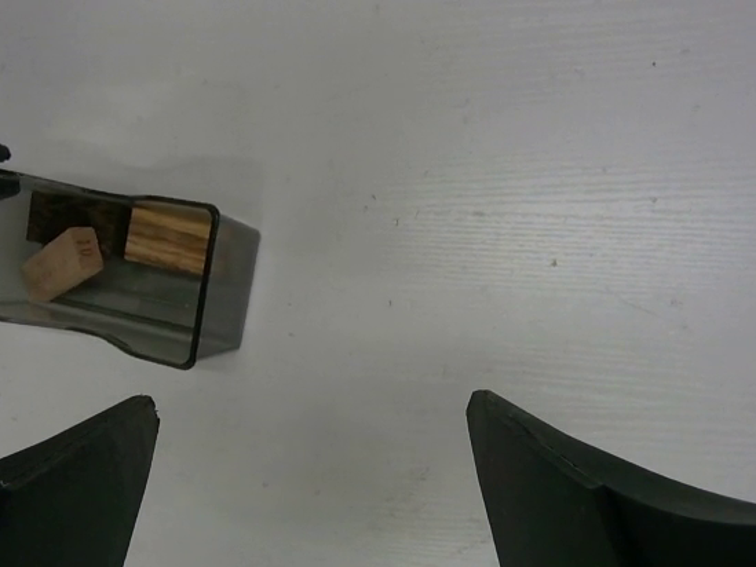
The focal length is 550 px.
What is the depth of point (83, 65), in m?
0.336
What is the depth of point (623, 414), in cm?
27.4
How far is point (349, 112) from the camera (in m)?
0.298
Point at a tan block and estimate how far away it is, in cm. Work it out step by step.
Location: (69, 260)
Edges: (49, 244), (75, 285)
Size in the image = √((75 - 49)² + (285 - 244)²) = 49 px
Real size ≈ 2.6 cm
Distance = focal length · real size / size in the image = 550 · 2.6 / 49 = 29.2 cm
